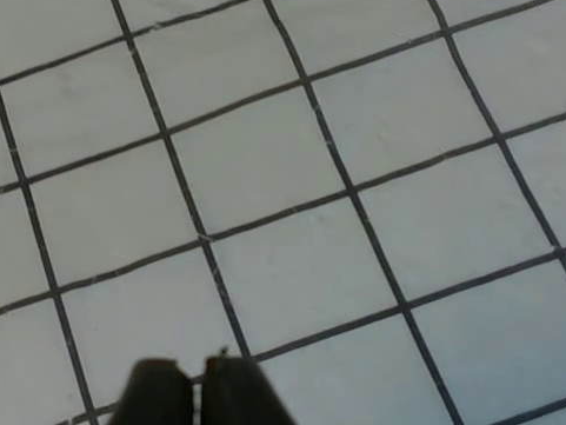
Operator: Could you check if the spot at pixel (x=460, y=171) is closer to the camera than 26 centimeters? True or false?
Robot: False
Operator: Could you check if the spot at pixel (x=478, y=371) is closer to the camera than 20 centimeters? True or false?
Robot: False
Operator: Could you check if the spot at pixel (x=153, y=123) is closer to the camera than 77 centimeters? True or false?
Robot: True
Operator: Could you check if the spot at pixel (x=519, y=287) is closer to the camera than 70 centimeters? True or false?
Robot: True
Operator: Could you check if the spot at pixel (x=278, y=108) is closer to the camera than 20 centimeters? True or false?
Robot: False
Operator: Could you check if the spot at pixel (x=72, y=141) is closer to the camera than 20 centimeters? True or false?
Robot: False
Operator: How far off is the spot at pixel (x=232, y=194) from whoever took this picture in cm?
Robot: About 32.3 centimeters
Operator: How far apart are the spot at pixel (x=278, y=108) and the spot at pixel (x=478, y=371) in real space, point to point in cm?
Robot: About 9.9 centimeters
